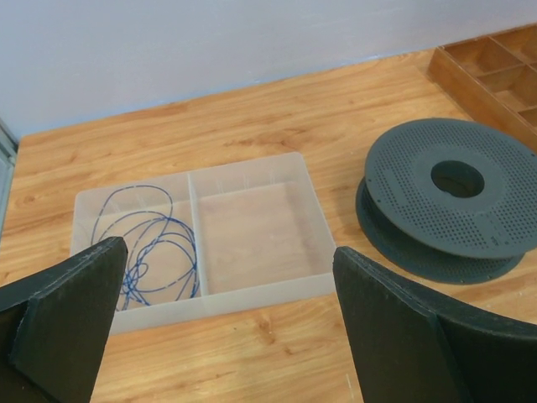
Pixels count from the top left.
forward fingertip travel left to the grey spool at (460, 201) (centimetres): 17.0
